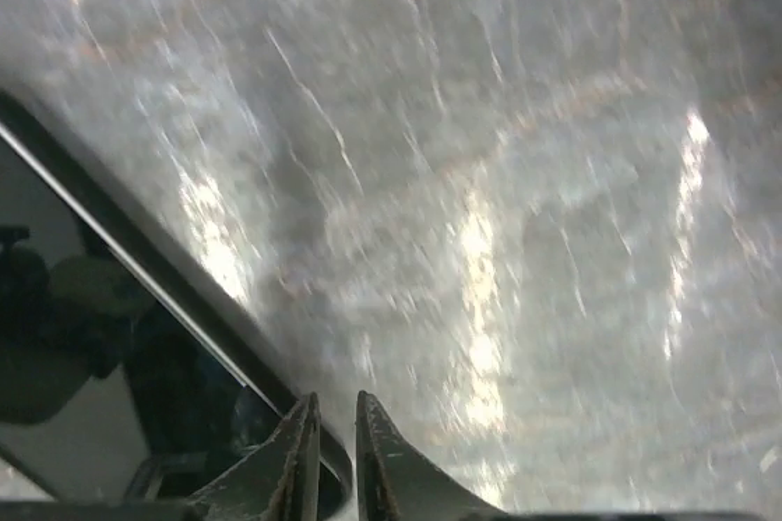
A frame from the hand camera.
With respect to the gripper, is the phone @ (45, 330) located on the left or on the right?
The phone is positioned to the gripper's left.

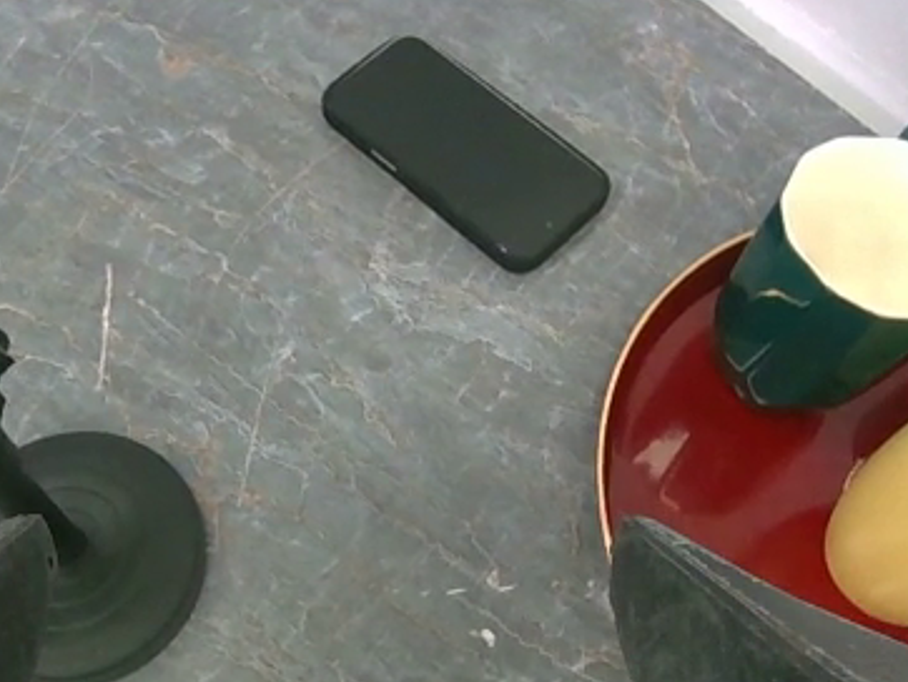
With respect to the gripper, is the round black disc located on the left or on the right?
The round black disc is positioned to the gripper's left.

